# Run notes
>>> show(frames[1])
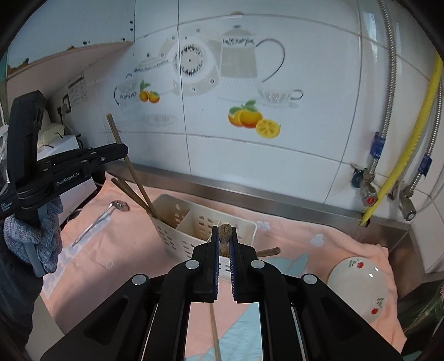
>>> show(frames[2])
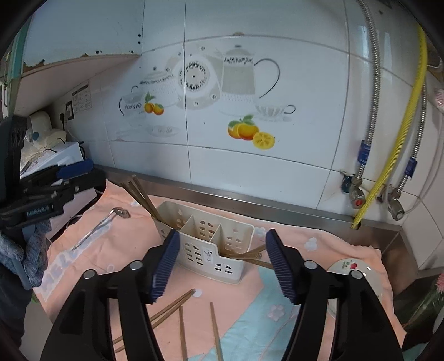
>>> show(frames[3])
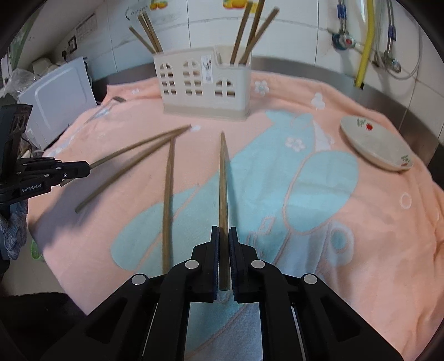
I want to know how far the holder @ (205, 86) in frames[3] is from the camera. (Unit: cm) 26.7 cm
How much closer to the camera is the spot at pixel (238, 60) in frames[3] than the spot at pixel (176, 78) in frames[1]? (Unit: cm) 4.2 cm
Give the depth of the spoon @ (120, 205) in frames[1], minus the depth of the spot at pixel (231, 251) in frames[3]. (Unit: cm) 37.1 cm
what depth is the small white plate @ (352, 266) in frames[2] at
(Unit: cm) 31.0 cm
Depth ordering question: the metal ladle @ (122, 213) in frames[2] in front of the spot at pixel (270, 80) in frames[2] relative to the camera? no
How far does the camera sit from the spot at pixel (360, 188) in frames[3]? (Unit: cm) 17.9 cm
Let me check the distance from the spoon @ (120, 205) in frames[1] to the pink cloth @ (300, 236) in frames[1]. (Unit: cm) 51.3 cm
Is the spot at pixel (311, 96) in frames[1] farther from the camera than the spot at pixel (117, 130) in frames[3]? no
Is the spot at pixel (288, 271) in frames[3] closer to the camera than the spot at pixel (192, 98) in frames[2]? yes
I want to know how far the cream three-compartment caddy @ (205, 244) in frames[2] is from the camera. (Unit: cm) 27.2 cm
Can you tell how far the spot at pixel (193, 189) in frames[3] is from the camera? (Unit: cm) 19.4 cm
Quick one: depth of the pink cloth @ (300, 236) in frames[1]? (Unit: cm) 36.8 cm
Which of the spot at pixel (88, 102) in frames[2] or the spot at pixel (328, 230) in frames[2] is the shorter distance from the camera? the spot at pixel (328, 230) in frames[2]
